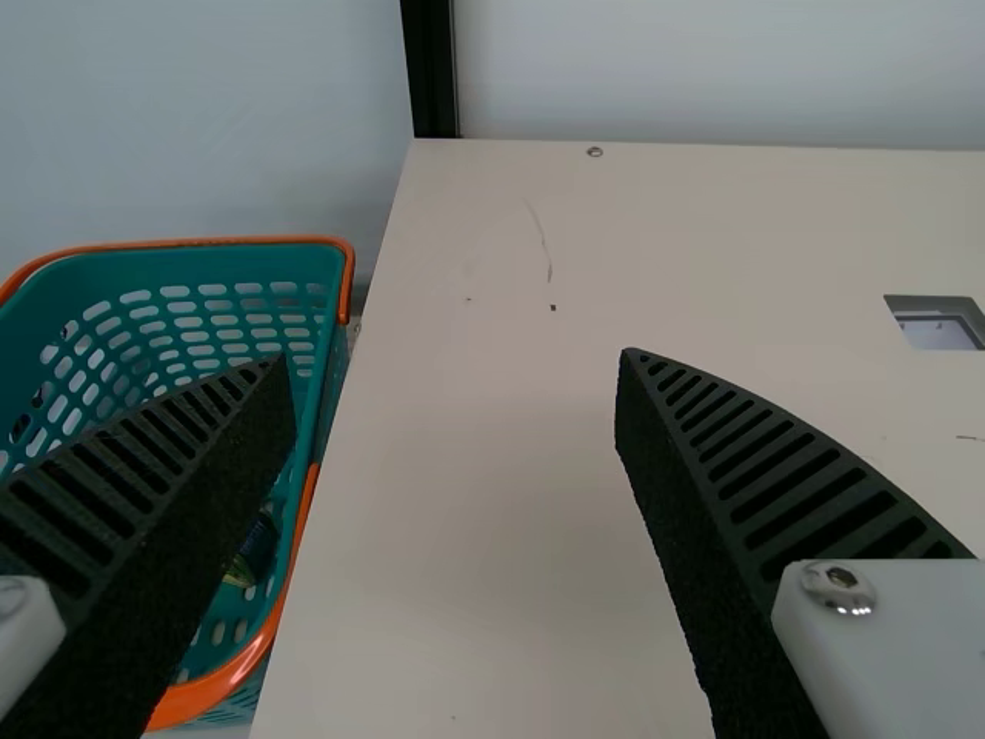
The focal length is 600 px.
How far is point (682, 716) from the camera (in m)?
0.248
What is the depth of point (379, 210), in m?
0.674
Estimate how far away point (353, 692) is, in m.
0.253
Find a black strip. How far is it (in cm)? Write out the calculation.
Pixel: (428, 26)
Opposite edges: (409, 70), (455, 67)
Size in the image = √((455 − 409)² + (70 − 67)²) = 46 px
Actual size ≈ 4.0 cm
Distance from the camera = focal length × actual size ÷ size in the image = 600 × 4.0 ÷ 46 = 52.2 cm
